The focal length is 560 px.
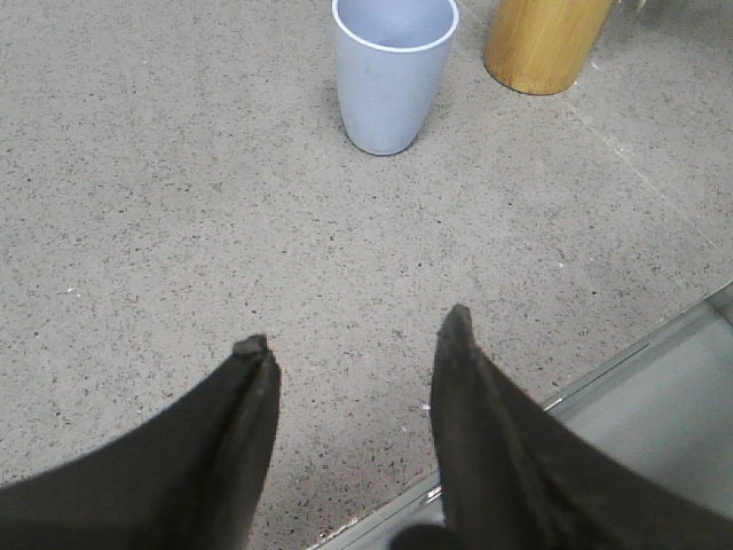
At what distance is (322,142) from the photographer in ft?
1.39

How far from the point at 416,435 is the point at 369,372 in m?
0.04

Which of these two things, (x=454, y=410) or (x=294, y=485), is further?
(x=294, y=485)

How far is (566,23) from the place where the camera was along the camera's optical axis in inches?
16.22

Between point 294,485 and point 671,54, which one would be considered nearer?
point 294,485

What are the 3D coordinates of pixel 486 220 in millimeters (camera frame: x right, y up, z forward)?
(83, 20, 393)

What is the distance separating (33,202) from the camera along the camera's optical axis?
1.249 ft

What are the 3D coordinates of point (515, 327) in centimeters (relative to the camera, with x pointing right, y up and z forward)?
(9.2, -4.8, 35.0)

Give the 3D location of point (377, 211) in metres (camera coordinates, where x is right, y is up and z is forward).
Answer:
(0.007, 0.027, 0.392)

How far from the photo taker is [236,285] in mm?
355

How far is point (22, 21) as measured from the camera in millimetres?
481

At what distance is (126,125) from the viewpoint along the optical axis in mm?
422

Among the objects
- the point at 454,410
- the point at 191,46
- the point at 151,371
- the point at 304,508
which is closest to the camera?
the point at 454,410

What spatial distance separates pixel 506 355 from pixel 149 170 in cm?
27.4

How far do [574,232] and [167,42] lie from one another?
1.183 feet

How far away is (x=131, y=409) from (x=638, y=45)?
19.71 inches

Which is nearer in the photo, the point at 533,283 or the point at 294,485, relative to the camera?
the point at 294,485

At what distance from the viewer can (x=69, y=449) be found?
297mm

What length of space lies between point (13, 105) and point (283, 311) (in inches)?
10.73

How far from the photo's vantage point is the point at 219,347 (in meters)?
0.33

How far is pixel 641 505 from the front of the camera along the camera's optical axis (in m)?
0.07

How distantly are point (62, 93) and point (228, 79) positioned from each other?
126 mm

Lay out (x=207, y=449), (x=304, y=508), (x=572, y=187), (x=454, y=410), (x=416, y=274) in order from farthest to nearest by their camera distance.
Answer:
(x=572, y=187) > (x=416, y=274) > (x=304, y=508) > (x=454, y=410) > (x=207, y=449)
